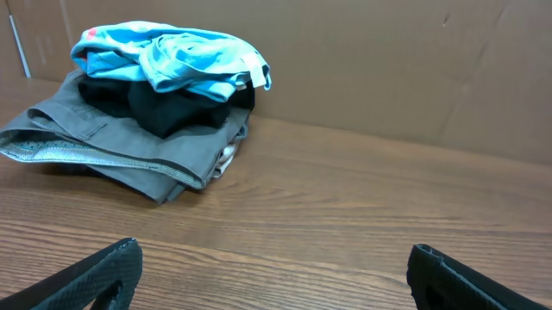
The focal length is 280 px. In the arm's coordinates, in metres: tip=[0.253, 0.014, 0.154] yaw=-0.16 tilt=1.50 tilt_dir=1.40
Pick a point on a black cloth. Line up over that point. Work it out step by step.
Black cloth: at (164, 111)
Where the gripper would land: below the image
Offset right in the image ≈ -0.120 m
Offset up in the image ≈ 0.243 m
Image right, in the arm's axes = (cos(yaw), sin(yaw)) = (cos(-0.16), sin(-0.16)) = (0.987, -0.159)
Image up, in the arm's axes = (-sin(yaw), cos(yaw)) = (0.159, 0.987)
Move = offset right · image right + offset up · image up = -0.120 · (0.987, -0.159) + 0.243 · (0.159, 0.987) = (-0.080, 0.259) m
New position = tip + move = (0.253, 0.014) + (-0.080, 0.259) = (0.173, 0.273) m
Distance to move = √((-0.080)² + 0.259²) = 0.271 m
Lined up to begin with (within 0.02 m)? 0.271 ≥ 0.02, so no
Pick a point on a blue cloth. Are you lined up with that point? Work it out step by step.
Blue cloth: at (202, 60)
Where the gripper would land: below the image
Offset right in the image ≈ -0.089 m
Offset up in the image ≈ 0.288 m
Image right, in the arm's axes = (cos(yaw), sin(yaw)) = (cos(-0.16), sin(-0.16)) = (0.987, -0.159)
Image up, in the arm's axes = (-sin(yaw), cos(yaw)) = (0.159, 0.987)
Move = offset right · image right + offset up · image up = -0.089 · (0.987, -0.159) + 0.288 · (0.159, 0.987) = (-0.042, 0.298) m
New position = tip + move = (0.253, 0.014) + (-0.042, 0.298) = (0.211, 0.312) m
Distance to move = √((-0.042)² + 0.298²) = 0.301 m
Lined up (within 0.02 m)? 0.301 ≥ 0.02, so no
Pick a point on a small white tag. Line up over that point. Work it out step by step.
Small white tag: at (250, 59)
Where the gripper would land: below the image
Offset right in the image ≈ -0.034 m
Offset up in the image ≈ 0.329 m
Image right, in the arm's axes = (cos(yaw), sin(yaw)) = (cos(-0.16), sin(-0.16)) = (0.987, -0.159)
Image up, in the arm's axes = (-sin(yaw), cos(yaw)) = (0.159, 0.987)
Move = offset right · image right + offset up · image up = -0.034 · (0.987, -0.159) + 0.329 · (0.159, 0.987) = (0.019, 0.330) m
New position = tip + move = (0.253, 0.014) + (0.019, 0.330) = (0.272, 0.344) m
Distance to move = √(0.019² + 0.330²) = 0.331 m
Lined up to begin with (within 0.02 m)? 0.331 ≥ 0.02, so no
